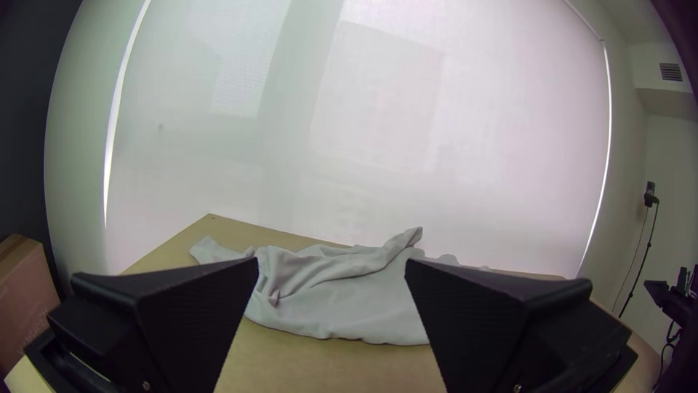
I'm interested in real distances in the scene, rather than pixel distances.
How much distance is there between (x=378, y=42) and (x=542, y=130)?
58.2cm

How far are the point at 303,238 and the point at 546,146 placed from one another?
79.7 centimetres

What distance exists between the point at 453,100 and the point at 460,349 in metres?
0.62

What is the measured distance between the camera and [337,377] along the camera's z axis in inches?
8.09

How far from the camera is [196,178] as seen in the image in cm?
54.6

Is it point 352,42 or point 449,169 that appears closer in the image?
point 352,42

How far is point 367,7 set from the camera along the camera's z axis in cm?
48.9

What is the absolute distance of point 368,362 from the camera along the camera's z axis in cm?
23.3

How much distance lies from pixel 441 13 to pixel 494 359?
0.75m

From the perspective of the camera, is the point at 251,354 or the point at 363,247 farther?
the point at 363,247

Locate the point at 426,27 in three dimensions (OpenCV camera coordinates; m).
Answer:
(0.240, -0.444, 0.503)

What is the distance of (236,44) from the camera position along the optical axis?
1.620 feet

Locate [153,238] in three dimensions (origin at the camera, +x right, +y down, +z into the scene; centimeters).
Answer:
(-50.4, 10.9, 56.7)

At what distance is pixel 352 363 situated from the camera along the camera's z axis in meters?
0.23

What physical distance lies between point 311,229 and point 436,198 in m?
0.31

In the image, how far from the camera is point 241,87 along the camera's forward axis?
0.52 metres

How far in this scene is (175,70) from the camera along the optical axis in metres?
0.49

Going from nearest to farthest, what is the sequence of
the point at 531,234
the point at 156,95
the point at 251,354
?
the point at 251,354 → the point at 156,95 → the point at 531,234

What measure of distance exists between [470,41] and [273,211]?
2.271 feet

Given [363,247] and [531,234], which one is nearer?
[363,247]

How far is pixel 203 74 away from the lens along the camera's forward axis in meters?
0.50

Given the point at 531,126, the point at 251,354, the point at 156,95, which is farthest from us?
the point at 531,126

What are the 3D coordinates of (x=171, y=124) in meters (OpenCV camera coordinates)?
(-0.406, -0.190, 0.519)
